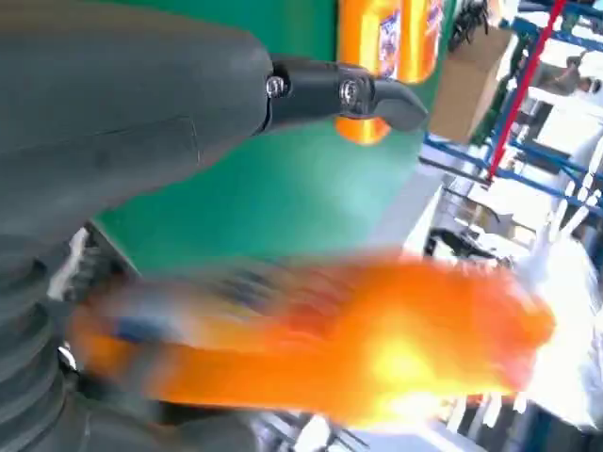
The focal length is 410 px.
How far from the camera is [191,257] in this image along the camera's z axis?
40.0 cm

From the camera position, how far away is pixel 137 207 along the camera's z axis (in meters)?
0.311

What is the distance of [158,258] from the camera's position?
0.357 metres

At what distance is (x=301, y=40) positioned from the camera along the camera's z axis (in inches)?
16.02
